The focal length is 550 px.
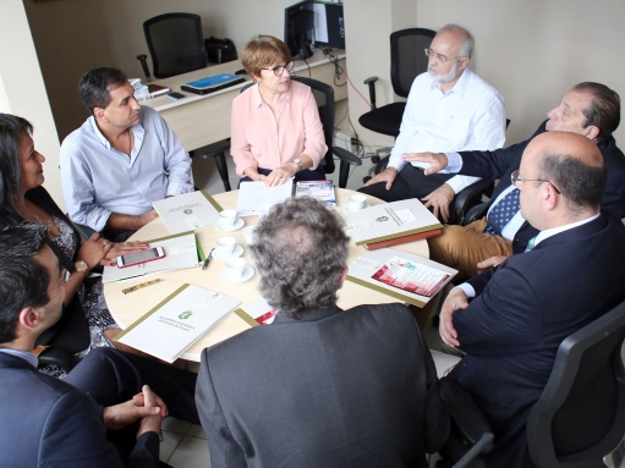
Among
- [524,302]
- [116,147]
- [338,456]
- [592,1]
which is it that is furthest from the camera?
[592,1]

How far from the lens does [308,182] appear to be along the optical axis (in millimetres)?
2584

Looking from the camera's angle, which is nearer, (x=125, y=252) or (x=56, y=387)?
(x=56, y=387)

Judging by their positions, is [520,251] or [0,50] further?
[0,50]

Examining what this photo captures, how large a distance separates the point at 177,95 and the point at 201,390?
299cm

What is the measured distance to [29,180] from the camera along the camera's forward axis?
2.03 meters

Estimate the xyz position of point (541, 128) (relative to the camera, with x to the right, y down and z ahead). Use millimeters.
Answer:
(995, -458, 2426)

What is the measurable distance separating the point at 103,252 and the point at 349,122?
3.19 m

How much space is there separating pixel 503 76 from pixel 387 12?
94 centimetres

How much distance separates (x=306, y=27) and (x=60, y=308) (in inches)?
143

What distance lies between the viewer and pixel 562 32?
3.48 meters

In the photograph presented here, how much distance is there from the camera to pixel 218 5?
553cm

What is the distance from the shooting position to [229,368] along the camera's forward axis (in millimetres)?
1108

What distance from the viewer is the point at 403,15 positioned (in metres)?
4.04

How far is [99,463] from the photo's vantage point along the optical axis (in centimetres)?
118

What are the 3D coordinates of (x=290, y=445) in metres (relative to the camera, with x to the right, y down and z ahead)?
(-0.04, 0.43, 1.11)

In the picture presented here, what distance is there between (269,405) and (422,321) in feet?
4.20

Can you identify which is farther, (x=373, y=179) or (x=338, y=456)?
(x=373, y=179)

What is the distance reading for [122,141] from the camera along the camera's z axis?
2.60 m

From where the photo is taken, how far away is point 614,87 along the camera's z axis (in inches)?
132

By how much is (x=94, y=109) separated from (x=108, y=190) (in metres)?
0.38

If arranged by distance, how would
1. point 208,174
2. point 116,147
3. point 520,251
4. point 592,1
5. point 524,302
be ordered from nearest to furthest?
point 524,302, point 520,251, point 116,147, point 592,1, point 208,174

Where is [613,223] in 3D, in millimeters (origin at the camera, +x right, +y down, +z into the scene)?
(807, -30, 1504)
